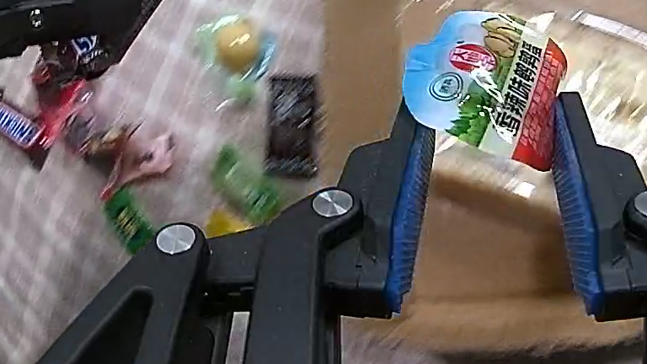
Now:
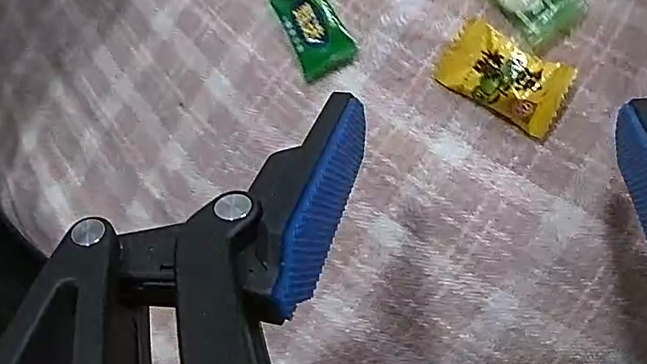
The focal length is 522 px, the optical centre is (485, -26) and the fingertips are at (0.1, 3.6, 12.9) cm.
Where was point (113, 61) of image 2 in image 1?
[28, 260]
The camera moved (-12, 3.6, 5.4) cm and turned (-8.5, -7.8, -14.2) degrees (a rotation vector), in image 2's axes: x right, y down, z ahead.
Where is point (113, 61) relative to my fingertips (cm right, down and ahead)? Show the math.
Match in image 1: (28, 260)
Lens distortion: too large to triangulate
Depth: about 21.0 cm
Right of the camera: about -18.7 cm
Down from the camera: about 4.4 cm
From the fingertips = (right, down, depth) - fingertips = (-18.7, 4.4, 21.0) - (0.1, 3.6, 12.9) = (-18.8, 0.8, 8.1) cm
Would the fingertips close on that exact spot? no
